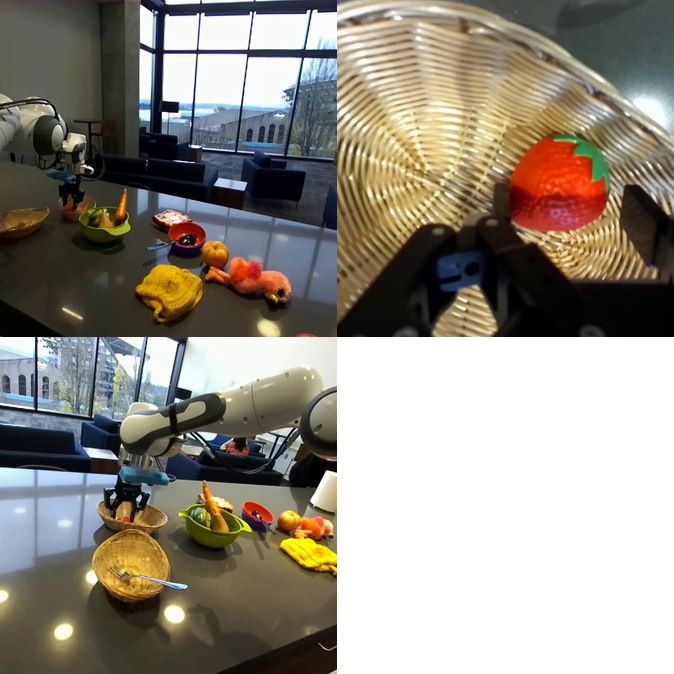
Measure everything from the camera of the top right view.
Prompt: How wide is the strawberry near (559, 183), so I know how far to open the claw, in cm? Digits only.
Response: 4.6

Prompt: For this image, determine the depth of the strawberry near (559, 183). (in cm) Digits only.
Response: 15.0

